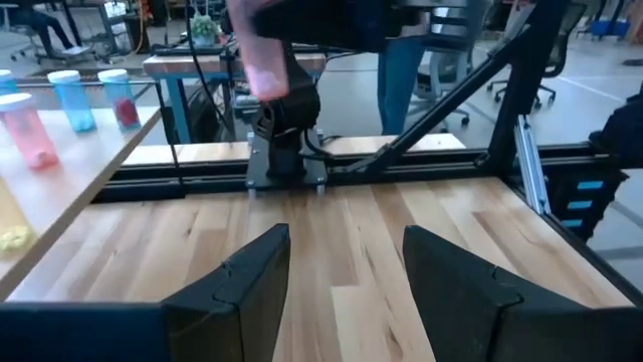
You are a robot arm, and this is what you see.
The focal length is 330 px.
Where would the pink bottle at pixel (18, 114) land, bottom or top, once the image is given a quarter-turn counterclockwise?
bottom
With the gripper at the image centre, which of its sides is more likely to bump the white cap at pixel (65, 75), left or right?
left
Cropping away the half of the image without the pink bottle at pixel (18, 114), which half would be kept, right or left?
left
